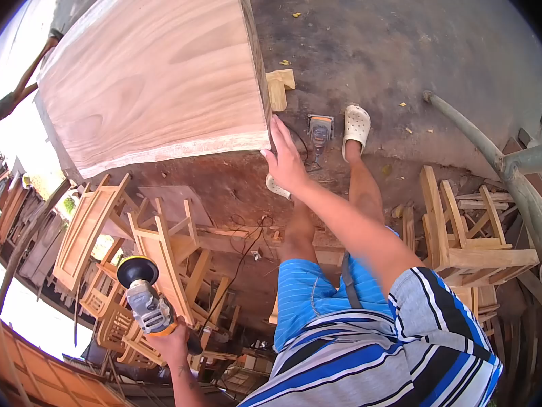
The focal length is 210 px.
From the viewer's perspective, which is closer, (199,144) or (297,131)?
(199,144)

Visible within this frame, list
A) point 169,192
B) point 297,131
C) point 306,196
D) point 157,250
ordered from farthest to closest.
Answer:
point 169,192, point 157,250, point 297,131, point 306,196

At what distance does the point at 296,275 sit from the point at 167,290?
5.071 feet

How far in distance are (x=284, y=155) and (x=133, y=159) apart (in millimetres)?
492

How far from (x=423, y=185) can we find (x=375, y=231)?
2.632 feet

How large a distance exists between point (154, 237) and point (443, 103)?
184.7 centimetres

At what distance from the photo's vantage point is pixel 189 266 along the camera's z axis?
2.12m

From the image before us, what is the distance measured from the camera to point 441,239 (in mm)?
625

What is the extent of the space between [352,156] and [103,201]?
74.14 inches

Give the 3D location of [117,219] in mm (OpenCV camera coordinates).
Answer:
(-1304, 125, 1418)

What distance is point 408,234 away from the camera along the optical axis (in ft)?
3.45

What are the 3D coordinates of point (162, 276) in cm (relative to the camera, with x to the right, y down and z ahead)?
(-94.8, 63.2, 157.4)

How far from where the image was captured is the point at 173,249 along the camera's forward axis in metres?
1.56

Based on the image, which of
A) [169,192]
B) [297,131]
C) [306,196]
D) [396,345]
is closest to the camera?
[396,345]

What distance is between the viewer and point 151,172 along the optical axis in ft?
4.87

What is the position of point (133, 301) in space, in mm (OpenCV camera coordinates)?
(-219, 154, 251)

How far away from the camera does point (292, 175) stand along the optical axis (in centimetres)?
39.4

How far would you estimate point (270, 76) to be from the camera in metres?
0.57

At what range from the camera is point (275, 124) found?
1.328ft

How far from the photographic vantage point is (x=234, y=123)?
399 mm

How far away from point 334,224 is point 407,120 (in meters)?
0.71
